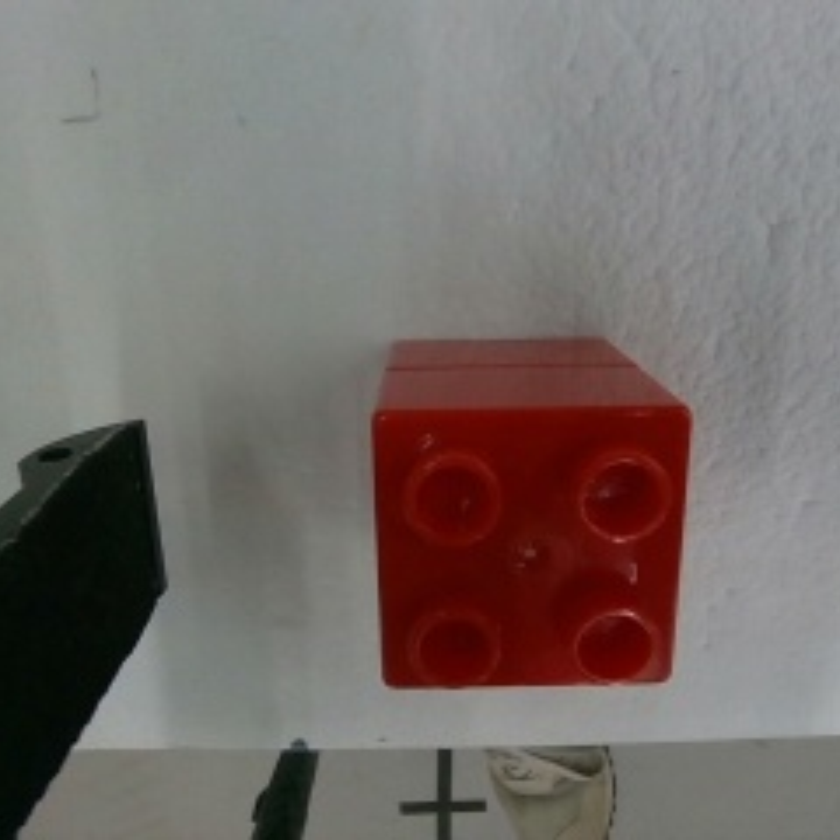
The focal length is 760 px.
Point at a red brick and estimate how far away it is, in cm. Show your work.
Position in the image: (530, 516)
Edges: (376, 514), (684, 514)
Size in pixels = 684 - 376 = 308 px
True size ≈ 3.1 cm
Distance = focal length * true size / size in pixels = 760 * 3.1 / 308 = 7.6 cm
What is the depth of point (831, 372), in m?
0.116
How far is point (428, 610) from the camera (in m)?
0.077
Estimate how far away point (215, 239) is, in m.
0.109
